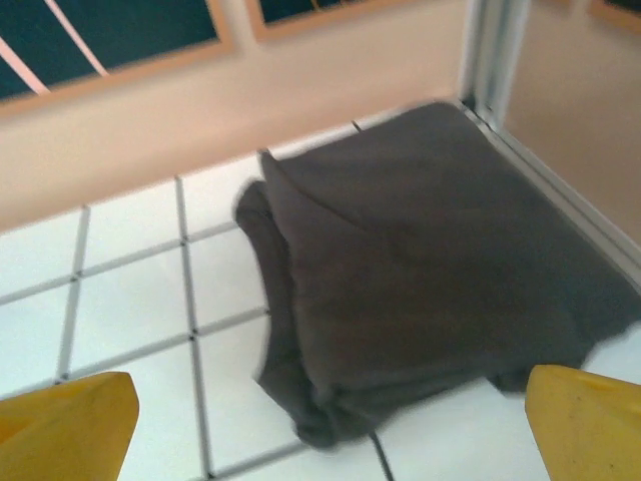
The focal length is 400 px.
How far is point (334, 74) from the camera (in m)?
0.407
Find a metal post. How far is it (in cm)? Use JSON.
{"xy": [491, 50], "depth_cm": 41.5}
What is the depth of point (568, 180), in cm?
38.3
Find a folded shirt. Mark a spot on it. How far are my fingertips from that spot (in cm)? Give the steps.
Where the fingertips would meet: pixel (328, 390), depth: about 9.3 cm
Folded shirt: pixel (421, 271), depth: about 26.5 cm
Forward = object depth - fingertip depth = 26.5 - 9.3 = 17.2 cm
Right of the fingertips: about 6.6 cm
Down from the fingertips: about -1.7 cm
Total distance = sqrt(forward^2 + right^2 + down^2) = sqrt(17.2^2 + 6.6^2 + (-1.7)^2) = 18.5 cm
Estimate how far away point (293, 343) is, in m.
0.261
